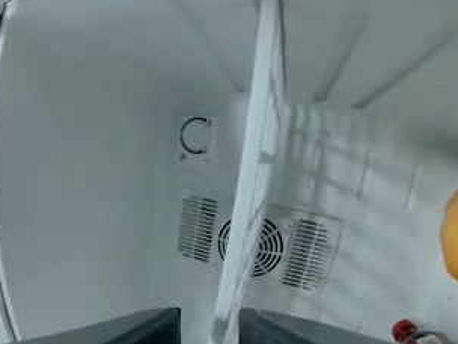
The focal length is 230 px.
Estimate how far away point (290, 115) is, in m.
0.25
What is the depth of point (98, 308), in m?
0.24
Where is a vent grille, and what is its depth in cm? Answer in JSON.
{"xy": [198, 221], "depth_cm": 28.8}
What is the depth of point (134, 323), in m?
0.08
